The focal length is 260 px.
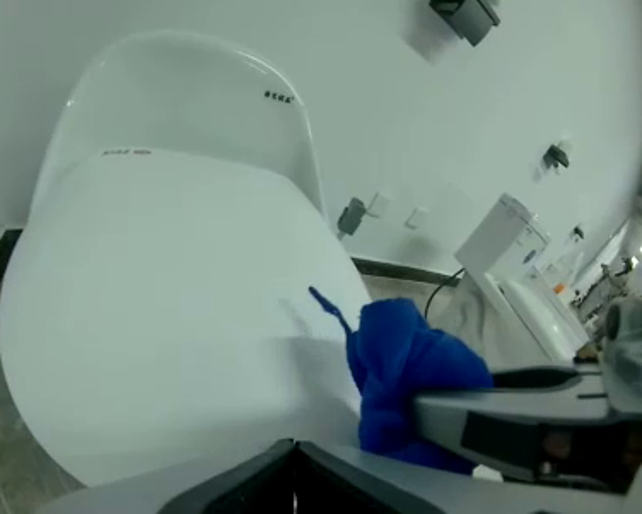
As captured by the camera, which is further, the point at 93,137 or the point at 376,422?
the point at 93,137

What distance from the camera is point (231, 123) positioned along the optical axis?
1.298 ft

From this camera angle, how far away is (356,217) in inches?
30.98

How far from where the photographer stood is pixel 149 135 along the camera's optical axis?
32.4cm

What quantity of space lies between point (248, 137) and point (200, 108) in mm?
89

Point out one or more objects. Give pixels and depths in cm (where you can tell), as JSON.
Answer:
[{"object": "cloth", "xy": [410, 376], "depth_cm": 12.4}, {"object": "lid", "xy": [157, 308]}]

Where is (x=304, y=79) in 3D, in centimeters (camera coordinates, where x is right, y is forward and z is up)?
(-3.3, 65.5, 48.0)

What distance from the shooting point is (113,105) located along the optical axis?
27.8cm

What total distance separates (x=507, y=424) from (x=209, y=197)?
32.3 cm

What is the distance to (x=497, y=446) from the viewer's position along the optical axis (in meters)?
0.075

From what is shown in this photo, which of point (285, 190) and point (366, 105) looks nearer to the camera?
point (285, 190)

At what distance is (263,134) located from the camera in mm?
428

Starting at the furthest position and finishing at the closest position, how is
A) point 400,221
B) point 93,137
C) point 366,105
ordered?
point 400,221 → point 366,105 → point 93,137

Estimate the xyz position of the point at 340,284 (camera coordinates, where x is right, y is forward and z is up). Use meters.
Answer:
(0.023, 0.293, -0.031)

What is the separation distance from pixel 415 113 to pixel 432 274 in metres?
0.987

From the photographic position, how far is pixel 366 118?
2.616 feet

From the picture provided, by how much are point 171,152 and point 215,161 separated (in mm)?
66

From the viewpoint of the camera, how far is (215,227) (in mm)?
254
